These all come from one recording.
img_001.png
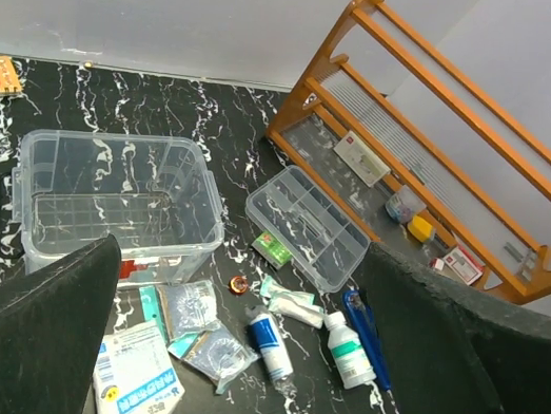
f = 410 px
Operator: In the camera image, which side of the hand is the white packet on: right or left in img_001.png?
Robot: left
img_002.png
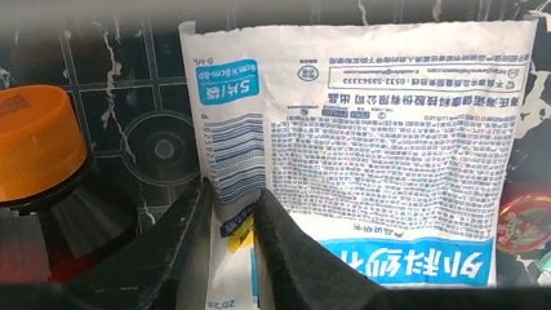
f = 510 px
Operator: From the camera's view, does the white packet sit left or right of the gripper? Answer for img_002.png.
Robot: right
